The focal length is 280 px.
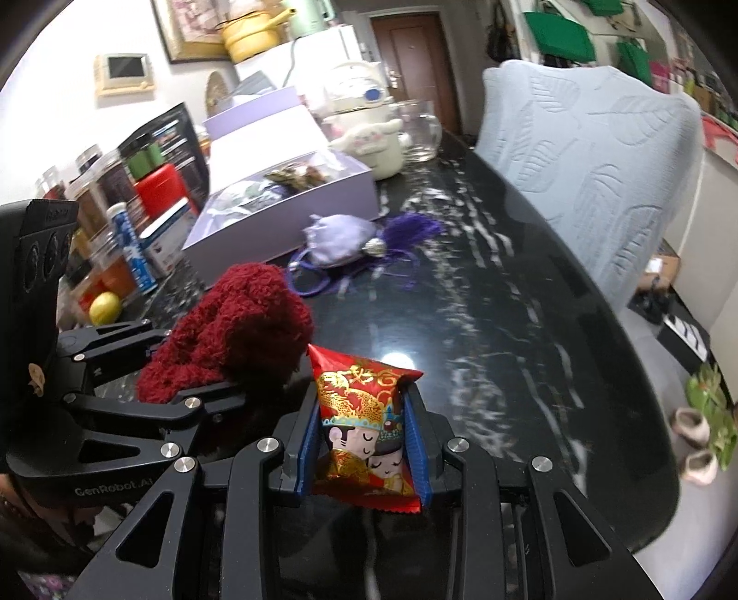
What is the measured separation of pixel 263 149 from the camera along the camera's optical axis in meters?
0.442

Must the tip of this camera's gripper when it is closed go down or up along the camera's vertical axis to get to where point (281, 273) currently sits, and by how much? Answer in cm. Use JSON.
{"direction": "up", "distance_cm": 5.7}

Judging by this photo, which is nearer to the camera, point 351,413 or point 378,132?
point 351,413

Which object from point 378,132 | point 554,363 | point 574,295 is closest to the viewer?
point 554,363

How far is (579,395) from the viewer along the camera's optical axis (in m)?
0.124

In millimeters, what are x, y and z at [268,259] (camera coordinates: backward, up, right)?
(-299, 62, -105)

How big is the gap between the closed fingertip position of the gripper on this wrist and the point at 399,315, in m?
0.083

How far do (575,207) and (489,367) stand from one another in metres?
0.323

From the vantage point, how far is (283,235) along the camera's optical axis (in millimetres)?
287

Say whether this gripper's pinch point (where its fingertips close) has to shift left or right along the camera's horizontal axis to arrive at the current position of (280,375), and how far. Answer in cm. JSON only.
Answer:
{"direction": "left", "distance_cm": 4.2}

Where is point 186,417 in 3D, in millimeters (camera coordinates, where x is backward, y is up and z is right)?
(-89, -39, -68)

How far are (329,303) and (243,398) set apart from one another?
0.403 feet

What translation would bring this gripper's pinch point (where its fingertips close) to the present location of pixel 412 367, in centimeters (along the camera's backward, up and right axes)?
(-3.8, 0.5, 2.9)

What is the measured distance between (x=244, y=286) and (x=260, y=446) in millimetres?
75

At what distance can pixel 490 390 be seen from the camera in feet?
0.473

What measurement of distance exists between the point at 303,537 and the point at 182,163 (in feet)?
2.117

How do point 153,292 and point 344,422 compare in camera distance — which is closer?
point 344,422

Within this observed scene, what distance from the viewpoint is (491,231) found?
24.8cm

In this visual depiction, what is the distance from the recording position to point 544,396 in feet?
0.430

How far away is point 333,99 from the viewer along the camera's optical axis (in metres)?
0.312

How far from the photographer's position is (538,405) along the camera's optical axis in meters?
0.129

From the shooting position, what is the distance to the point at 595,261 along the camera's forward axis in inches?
10.66

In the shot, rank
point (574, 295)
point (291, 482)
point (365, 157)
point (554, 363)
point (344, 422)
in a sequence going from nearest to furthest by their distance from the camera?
point (291, 482)
point (344, 422)
point (554, 363)
point (574, 295)
point (365, 157)

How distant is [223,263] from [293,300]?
0.199 m

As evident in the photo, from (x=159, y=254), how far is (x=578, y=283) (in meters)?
0.517

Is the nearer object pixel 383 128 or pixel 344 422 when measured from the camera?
pixel 344 422

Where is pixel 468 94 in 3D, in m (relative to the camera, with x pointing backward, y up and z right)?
(-2.547, 2.730, 1.307)
